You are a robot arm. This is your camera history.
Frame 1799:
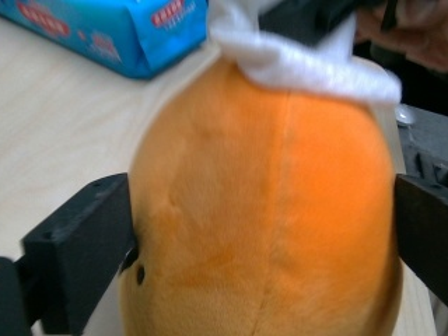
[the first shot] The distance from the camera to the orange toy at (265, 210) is 0.084 m.
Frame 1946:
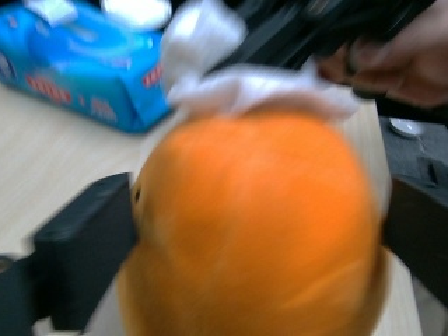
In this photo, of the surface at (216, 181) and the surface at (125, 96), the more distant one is the surface at (125, 96).
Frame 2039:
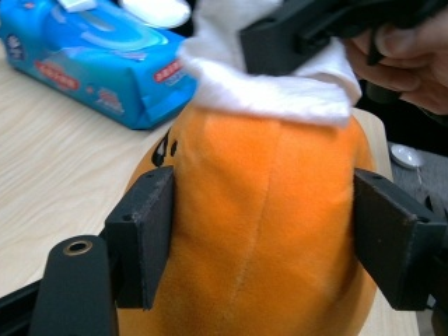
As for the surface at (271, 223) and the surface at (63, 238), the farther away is the surface at (63, 238).
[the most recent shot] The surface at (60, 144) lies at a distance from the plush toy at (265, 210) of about 0.241 m.
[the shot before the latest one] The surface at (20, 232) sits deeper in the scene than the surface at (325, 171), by 0.132 m.
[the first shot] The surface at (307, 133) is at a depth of 0.088 m.
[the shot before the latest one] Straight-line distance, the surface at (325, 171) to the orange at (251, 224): 0.025 m.
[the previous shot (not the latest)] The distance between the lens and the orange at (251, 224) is 0.085 m.
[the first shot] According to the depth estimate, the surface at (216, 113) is 0.092 m from the camera.
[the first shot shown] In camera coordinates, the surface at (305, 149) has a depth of 0.081 m.
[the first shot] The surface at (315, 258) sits 0.078 m from the camera.
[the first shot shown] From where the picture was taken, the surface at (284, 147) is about 0.085 m away.
